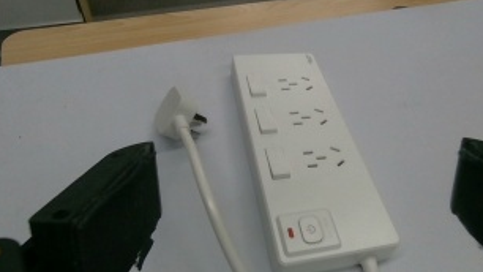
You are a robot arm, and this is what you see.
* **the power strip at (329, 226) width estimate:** 8.6 centimetres
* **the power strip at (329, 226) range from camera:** 22.9 centimetres
